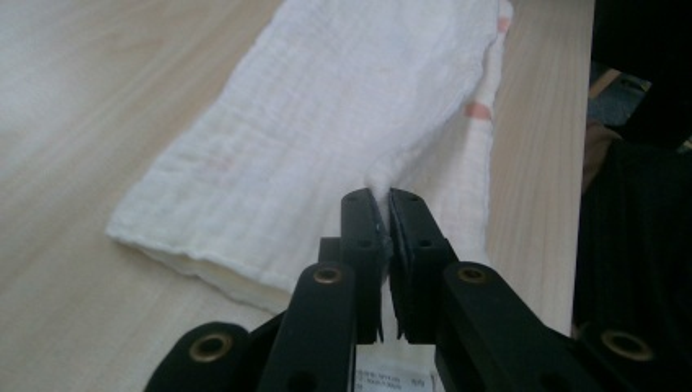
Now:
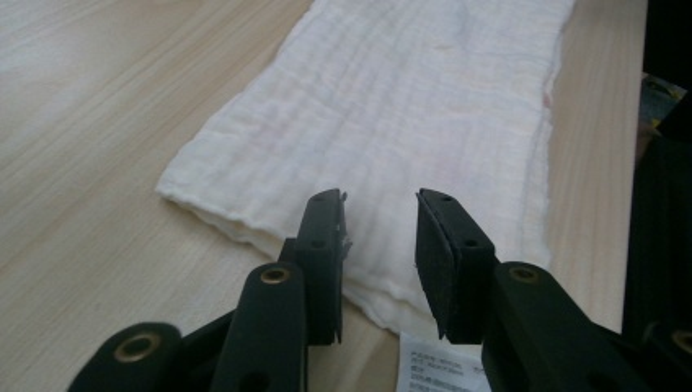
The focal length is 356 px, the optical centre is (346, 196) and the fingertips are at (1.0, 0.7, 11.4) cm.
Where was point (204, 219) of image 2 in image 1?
[152, 257]
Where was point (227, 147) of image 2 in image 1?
[173, 185]
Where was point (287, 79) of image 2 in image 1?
[231, 115]
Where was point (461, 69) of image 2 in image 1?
[402, 90]
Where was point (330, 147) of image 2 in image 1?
[274, 175]
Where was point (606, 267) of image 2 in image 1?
[556, 275]
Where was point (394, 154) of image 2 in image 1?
[338, 175]
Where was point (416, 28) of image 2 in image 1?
[360, 54]
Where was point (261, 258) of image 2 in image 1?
[211, 291]
